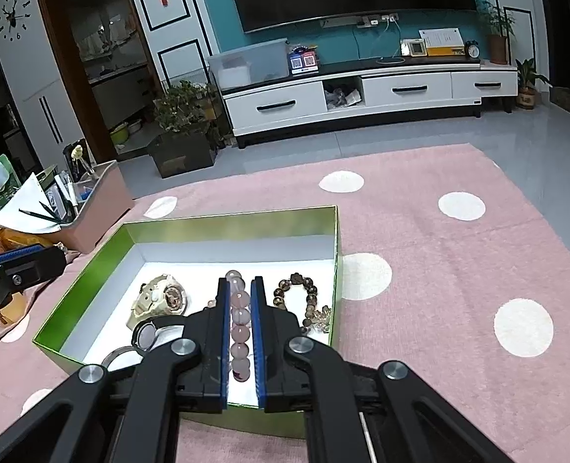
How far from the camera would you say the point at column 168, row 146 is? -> About 1688mm
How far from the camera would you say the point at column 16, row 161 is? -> About 2665mm
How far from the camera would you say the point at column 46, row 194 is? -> About 496mm
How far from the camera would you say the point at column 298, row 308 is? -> About 298mm
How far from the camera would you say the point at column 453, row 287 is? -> About 275mm
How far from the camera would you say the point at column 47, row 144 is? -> About 2196mm
